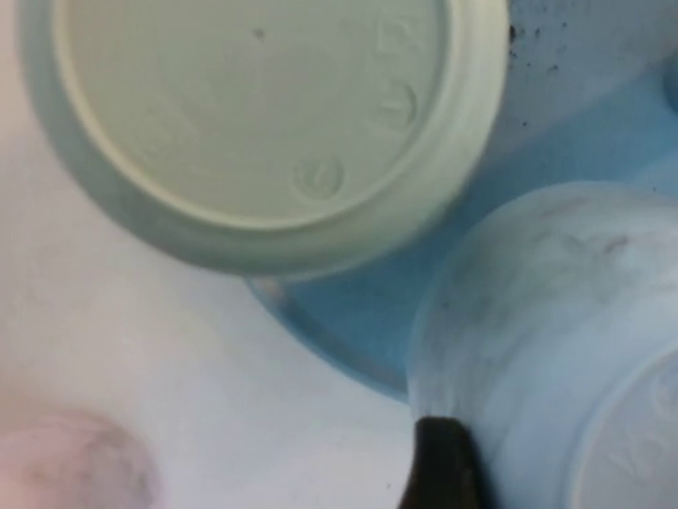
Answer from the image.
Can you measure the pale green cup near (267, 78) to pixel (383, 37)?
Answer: 1.5 cm
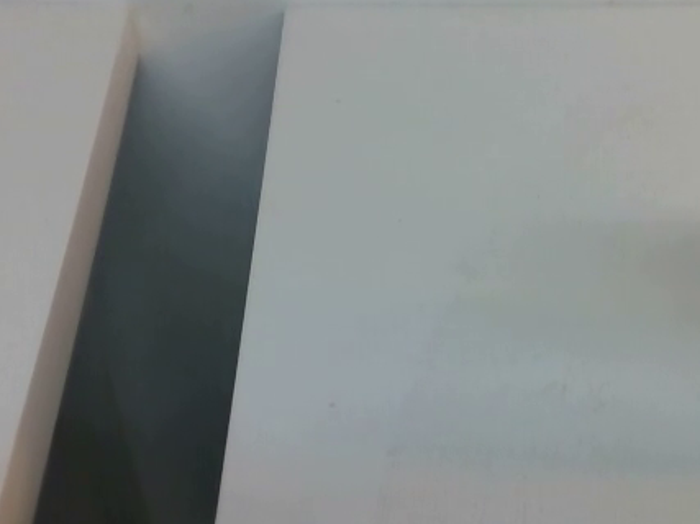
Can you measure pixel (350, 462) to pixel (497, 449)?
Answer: 4.7 cm
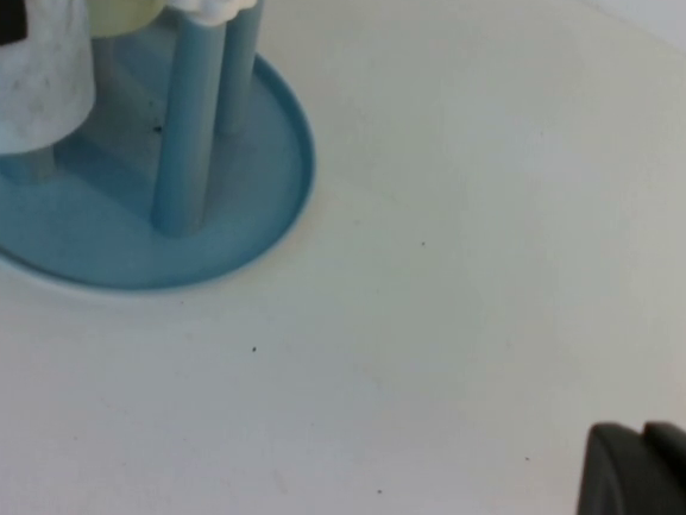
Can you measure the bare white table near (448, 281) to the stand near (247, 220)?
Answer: 11.2 cm
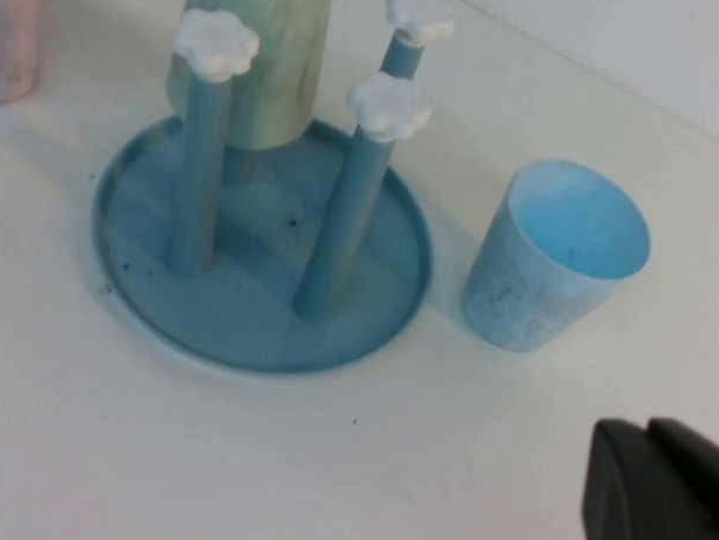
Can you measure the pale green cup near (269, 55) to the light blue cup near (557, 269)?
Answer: 16.3 cm
